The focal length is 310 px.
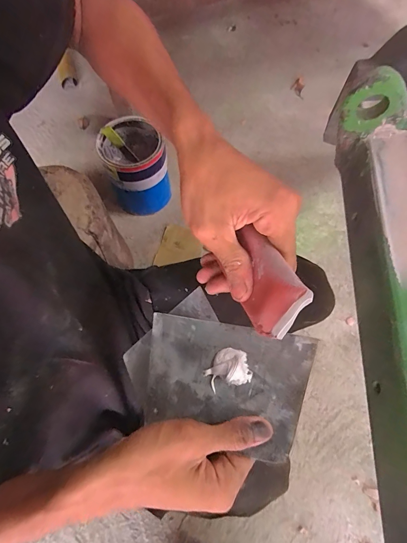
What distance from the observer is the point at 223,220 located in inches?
8.87

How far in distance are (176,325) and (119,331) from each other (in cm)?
16.4

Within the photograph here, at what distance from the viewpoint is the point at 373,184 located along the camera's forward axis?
264mm

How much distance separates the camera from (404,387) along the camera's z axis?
202mm

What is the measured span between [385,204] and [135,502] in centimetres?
28.5

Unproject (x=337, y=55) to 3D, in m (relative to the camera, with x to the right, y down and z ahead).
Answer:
(0.523, -0.842, 1.227)

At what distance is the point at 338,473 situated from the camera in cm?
66.5

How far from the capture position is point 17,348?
0.262 meters

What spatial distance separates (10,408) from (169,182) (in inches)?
29.44

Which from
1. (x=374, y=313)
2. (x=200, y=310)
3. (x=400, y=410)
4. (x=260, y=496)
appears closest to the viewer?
(x=400, y=410)

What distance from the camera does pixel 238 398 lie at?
10.01 inches

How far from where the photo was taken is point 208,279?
27.2cm

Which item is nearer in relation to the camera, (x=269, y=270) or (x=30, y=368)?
(x=269, y=270)

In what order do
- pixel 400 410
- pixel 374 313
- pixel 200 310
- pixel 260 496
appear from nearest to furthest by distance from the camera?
pixel 400 410
pixel 374 313
pixel 200 310
pixel 260 496

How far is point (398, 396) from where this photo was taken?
0.207m

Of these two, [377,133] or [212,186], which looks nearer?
[212,186]

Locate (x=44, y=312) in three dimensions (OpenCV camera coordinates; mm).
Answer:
(-144, 37, 285)

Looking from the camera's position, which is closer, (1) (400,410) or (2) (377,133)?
(1) (400,410)

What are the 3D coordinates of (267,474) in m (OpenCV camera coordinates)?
(0.109, 0.347, 0.538)

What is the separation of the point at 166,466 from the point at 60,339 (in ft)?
0.554

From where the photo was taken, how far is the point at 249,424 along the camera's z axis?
0.767 ft

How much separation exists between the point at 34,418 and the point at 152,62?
1.169 feet

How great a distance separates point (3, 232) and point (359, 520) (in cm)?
80.8
